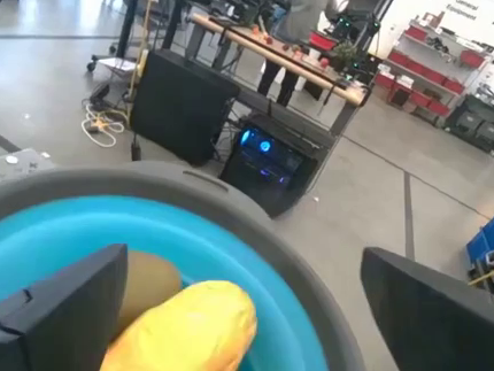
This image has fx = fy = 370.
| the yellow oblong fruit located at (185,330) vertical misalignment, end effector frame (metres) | down: 0.056 |
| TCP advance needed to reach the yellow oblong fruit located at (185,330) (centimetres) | 3.4 |
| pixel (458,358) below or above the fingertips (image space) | below |
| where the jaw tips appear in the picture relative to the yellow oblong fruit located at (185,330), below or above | above |
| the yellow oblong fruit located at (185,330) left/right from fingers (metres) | left: 0.024 |
